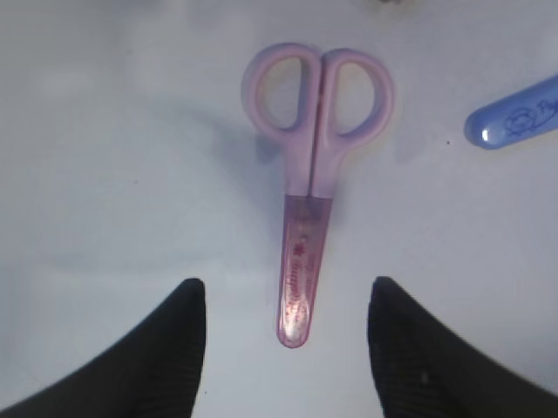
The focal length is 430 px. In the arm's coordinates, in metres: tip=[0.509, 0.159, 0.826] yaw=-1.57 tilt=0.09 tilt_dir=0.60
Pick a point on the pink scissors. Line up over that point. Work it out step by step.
Pink scissors: at (315, 148)
Going straight down, the gripper lands at: (293, 241)
Offset right in the picture ~ 0.008 m
Offset up in the picture ~ 0.038 m
Picture right, in the arm's axes = (cos(yaw), sin(yaw)) = (cos(-1.57), sin(-1.57)) = (0.001, -1.000)
Picture up, in the arm's axes = (-sin(yaw), cos(yaw)) = (1.000, 0.001)
Move = offset right * picture right + offset up * picture up = 0.008 * (0.001, -1.000) + 0.038 * (1.000, 0.001) = (0.038, -0.008) m
Goal = tip + move = (0.509, 0.159) + (0.038, -0.008) = (0.547, 0.151) m
Length of the move = sqrt(0.038**2 + (-0.008)**2) = 0.039 m
Already lined up (within 0.02 m)? 0.039 >= 0.02, so no
